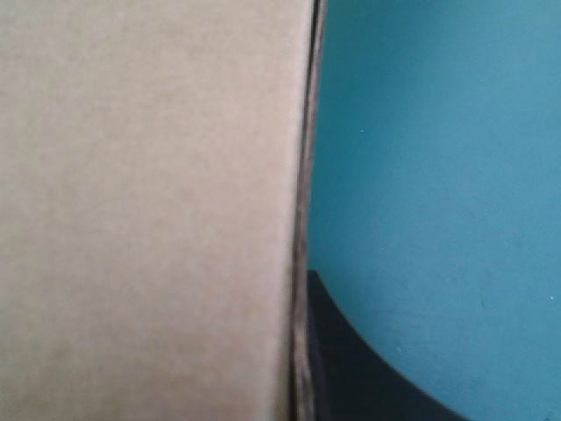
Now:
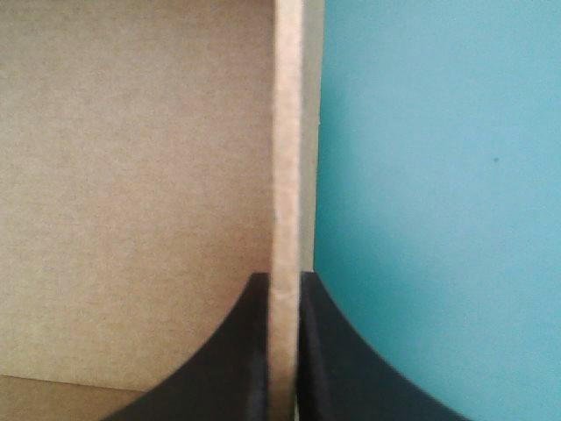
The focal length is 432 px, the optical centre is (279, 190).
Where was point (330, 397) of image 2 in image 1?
on the gripper
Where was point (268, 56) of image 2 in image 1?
out of view
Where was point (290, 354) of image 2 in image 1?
moved
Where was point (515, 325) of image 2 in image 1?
out of view
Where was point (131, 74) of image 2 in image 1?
out of view
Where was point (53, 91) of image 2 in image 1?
out of view
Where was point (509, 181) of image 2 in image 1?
out of view
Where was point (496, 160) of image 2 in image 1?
out of view
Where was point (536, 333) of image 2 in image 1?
out of view
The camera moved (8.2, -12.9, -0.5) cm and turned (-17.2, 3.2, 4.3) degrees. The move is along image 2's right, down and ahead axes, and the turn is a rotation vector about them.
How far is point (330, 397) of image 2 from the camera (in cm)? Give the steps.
Match in image 1: it moves with the camera, so can't triangulate
Depth ≈ 6.5 cm
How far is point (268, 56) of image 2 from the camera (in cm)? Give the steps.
Match in image 1: out of view, so can't triangulate
Depth ≈ 17.2 cm
